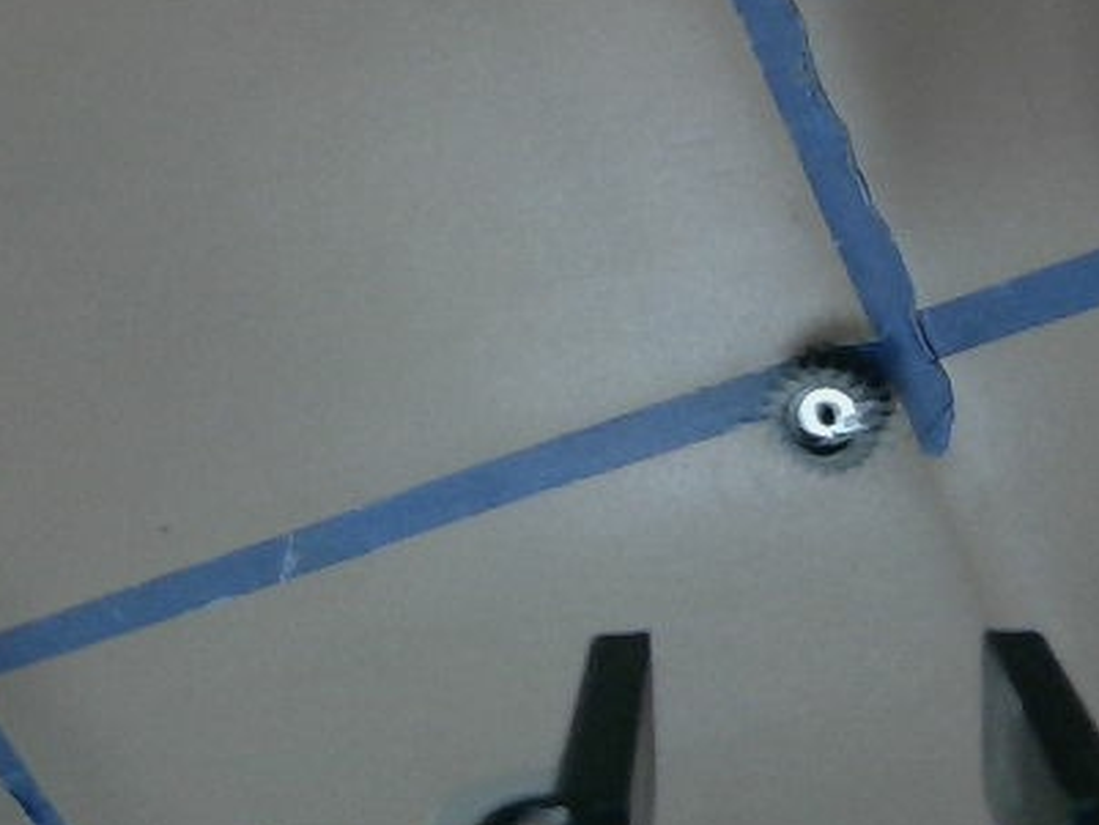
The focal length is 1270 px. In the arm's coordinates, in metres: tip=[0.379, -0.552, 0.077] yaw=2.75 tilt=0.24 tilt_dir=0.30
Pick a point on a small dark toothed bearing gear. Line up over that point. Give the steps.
Small dark toothed bearing gear: pixel (834, 398)
Spot straight below the gripper: (863, 445)
Offset right in the picture ≈ -0.005 m
Offset up in the picture ≈ 0.010 m
Picture right, in the arm's axes = (cos(yaw), sin(yaw)) = (cos(2.75), sin(2.75)) = (-0.924, 0.382)
Picture up, in the arm's axes = (-sin(yaw), cos(yaw)) = (-0.382, -0.924)
Move = offset right · picture right + offset up · picture up = -0.005 · (-0.924, 0.382) + 0.010 · (-0.382, -0.924) = (0.001, -0.011) m
Goal = tip + move = (0.379, -0.552) + (0.001, -0.011) = (0.380, -0.563) m
Distance to move = √(0.001² + (-0.011)²) = 0.011 m
Lined up before the move (within 0.02 m)? 0.011 < 0.02, so yes
